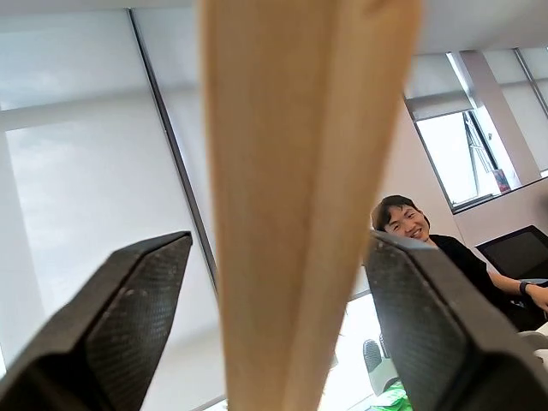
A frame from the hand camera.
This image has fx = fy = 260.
Input: Camera-to-point x=390, y=265 range?
Options: 46 mm | 138 mm | 79 mm | 239 mm
Output: 79 mm
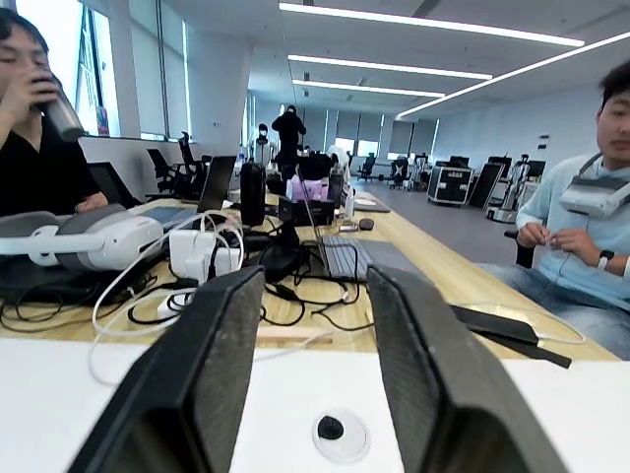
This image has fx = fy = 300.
Input: Camera-to-point x=238, y=241 range?
Options: 562 mm | 343 mm
Output: 562 mm
